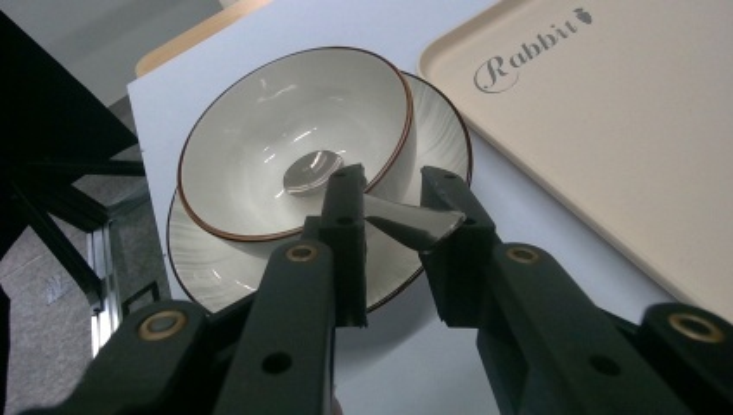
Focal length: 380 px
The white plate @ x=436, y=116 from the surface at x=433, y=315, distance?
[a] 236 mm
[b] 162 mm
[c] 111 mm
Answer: c
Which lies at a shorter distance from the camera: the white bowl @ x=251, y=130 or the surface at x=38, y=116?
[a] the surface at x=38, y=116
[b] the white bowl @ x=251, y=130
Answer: b
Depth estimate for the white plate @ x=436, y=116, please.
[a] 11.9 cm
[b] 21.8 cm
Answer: b
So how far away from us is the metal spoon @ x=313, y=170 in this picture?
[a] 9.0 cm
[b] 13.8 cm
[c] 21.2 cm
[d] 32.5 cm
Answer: c
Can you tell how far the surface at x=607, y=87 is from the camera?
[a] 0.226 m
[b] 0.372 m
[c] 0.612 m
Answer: a
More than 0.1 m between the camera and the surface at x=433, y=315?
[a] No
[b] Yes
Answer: b
